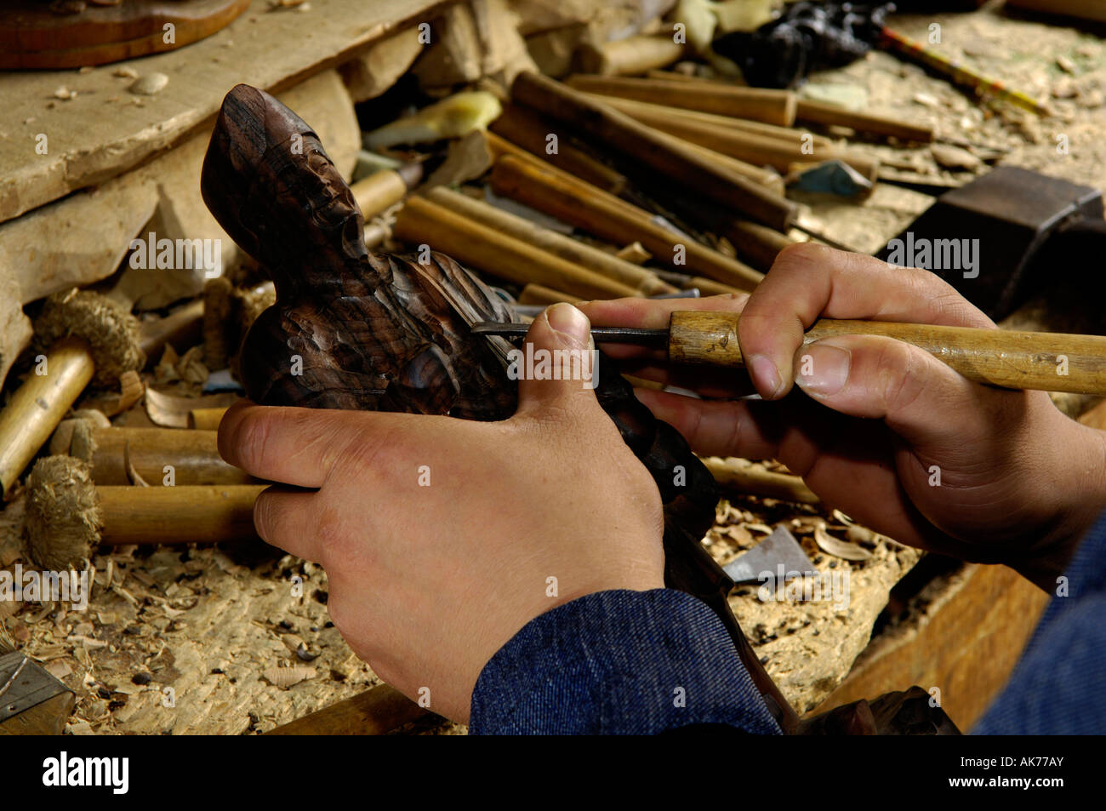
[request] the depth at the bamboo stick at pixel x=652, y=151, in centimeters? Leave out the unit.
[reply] 55.3
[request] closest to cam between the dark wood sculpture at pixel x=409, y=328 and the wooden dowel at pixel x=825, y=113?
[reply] dark wood sculpture
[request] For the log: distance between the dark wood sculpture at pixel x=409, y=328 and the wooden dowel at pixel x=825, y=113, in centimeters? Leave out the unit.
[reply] 36.2
